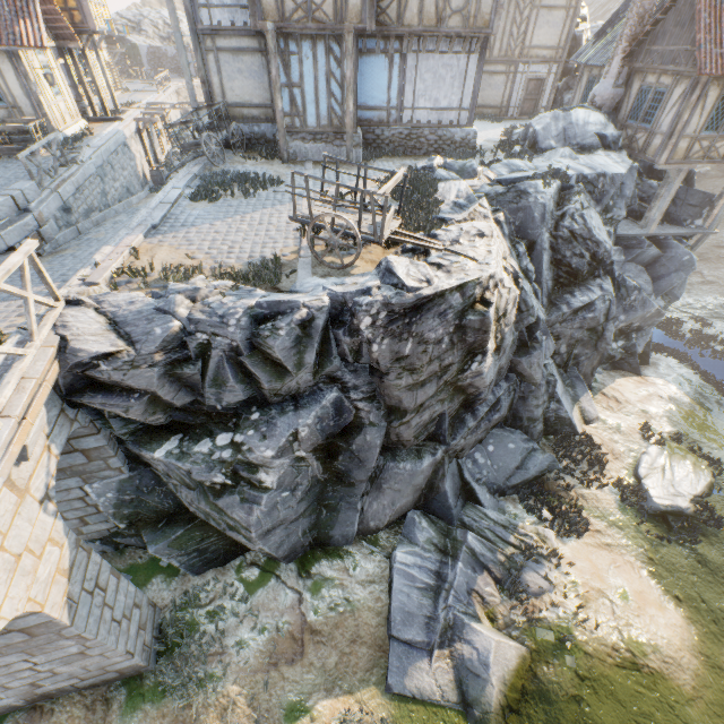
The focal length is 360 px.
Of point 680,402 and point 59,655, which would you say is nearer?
point 59,655

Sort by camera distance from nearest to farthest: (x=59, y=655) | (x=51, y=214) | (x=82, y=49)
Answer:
(x=59, y=655) → (x=51, y=214) → (x=82, y=49)

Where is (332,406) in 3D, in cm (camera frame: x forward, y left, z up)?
(743, 62, -92)

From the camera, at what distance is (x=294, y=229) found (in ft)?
31.1

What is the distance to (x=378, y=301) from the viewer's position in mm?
6582

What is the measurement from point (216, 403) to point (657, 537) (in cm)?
1364

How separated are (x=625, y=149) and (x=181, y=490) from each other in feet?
73.5

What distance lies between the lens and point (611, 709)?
786 cm

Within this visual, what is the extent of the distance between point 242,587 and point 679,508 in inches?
538

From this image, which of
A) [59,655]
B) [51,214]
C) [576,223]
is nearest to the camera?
[59,655]

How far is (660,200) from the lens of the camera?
17016mm

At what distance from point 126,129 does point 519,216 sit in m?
20.8

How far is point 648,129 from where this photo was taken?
615 inches

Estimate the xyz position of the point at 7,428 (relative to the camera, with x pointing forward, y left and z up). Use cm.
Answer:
(436, 427, -80)

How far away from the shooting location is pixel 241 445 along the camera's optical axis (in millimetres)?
7215

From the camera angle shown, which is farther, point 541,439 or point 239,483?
point 541,439

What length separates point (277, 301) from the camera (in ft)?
21.4

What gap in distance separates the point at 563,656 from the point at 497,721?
211 cm

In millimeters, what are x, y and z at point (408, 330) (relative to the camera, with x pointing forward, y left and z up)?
(6945, -901, 597)

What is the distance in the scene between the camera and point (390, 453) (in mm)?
9070

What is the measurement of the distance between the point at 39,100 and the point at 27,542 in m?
19.6

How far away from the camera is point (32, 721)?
680 centimetres

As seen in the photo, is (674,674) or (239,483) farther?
(674,674)
